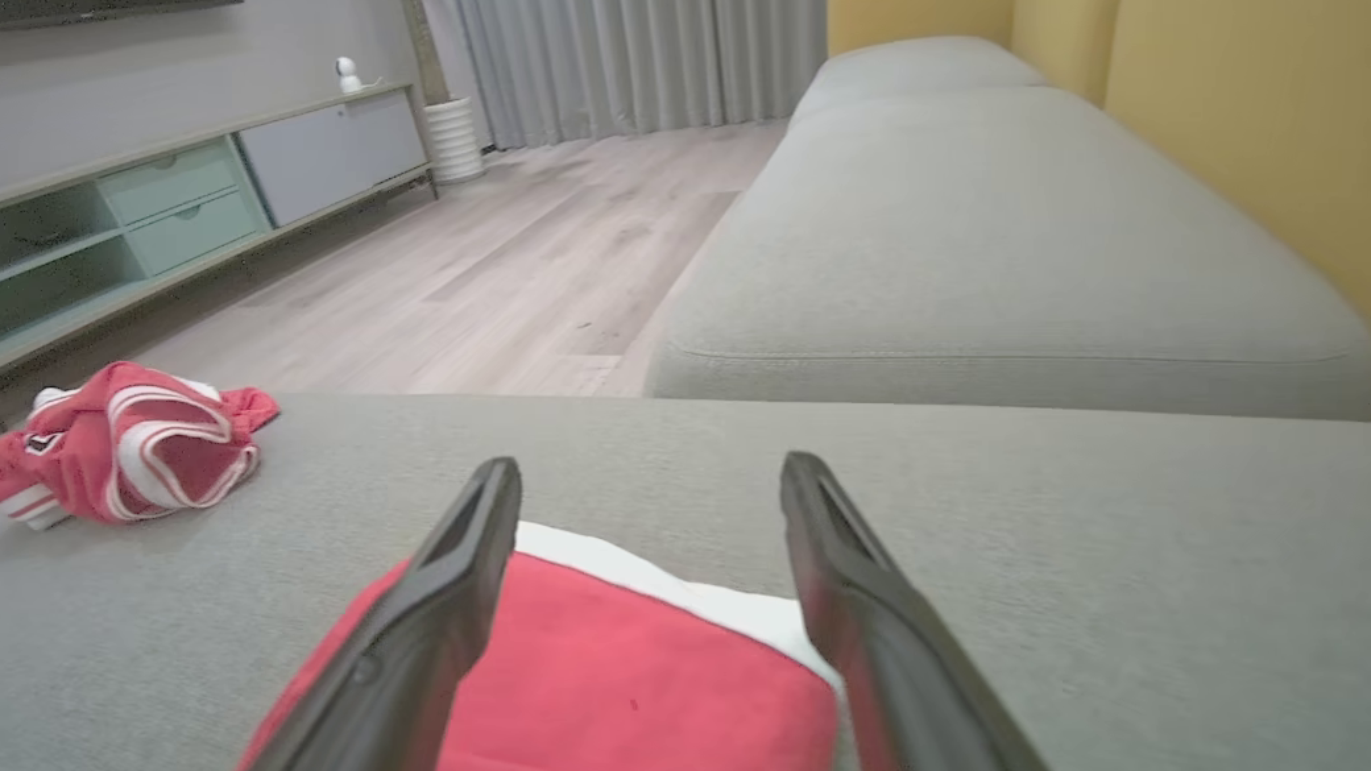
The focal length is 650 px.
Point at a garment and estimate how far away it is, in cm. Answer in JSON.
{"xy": [133, 448], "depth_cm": 35.1}
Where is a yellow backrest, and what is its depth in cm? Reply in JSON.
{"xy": [1300, 24], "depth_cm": 57.5}
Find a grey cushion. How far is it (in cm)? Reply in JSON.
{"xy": [972, 255], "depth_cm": 55.9}
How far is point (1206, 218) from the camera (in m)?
0.573
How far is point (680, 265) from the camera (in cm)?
170.8
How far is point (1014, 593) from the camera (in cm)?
23.8
